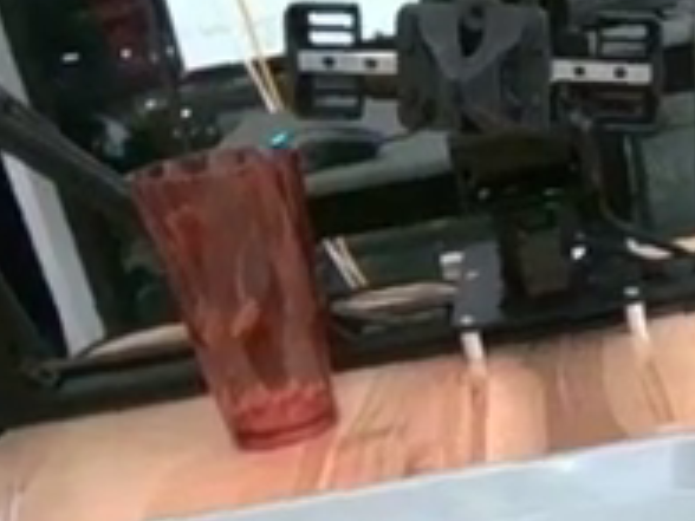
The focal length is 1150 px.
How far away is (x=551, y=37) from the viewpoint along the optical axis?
566 millimetres

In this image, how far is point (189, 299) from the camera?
657mm

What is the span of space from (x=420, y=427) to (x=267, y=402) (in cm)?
8.4

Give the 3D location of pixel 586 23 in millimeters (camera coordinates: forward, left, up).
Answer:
(579, -119, 119)

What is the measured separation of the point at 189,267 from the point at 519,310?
216 mm

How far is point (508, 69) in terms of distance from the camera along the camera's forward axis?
552mm

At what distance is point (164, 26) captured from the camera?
3.168m

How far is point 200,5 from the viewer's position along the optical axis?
311.9cm

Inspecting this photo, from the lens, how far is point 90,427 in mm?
773

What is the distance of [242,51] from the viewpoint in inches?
122.73

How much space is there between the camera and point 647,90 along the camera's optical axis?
573mm

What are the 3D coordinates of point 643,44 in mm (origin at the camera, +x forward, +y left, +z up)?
(569, -146, 108)

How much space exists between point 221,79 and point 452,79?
2727 millimetres

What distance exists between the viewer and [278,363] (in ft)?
2.160

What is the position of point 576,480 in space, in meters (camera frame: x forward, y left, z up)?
(0.499, -0.099, -0.096)

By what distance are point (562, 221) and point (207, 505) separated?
0.929ft
